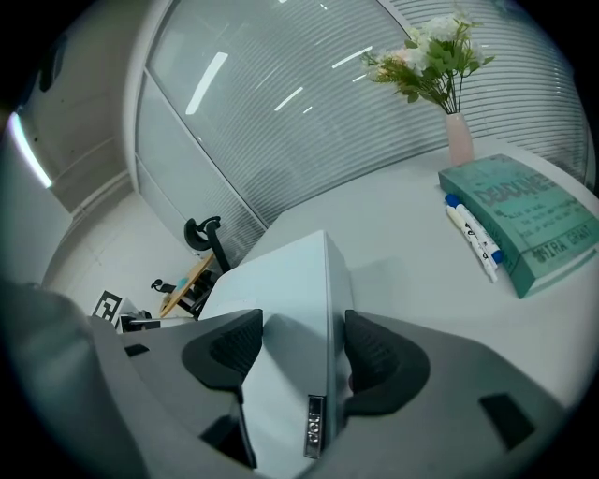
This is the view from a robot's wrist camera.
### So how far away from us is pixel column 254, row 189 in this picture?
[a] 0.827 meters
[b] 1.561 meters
a

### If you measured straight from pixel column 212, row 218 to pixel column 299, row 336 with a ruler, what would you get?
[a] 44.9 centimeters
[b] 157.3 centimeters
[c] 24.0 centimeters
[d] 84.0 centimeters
d

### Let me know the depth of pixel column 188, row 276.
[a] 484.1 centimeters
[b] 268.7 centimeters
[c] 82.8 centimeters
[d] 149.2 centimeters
d

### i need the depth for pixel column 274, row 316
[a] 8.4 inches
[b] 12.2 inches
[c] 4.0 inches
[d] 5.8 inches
c

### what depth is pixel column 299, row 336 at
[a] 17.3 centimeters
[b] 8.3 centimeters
b

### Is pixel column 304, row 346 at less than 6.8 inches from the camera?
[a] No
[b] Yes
b

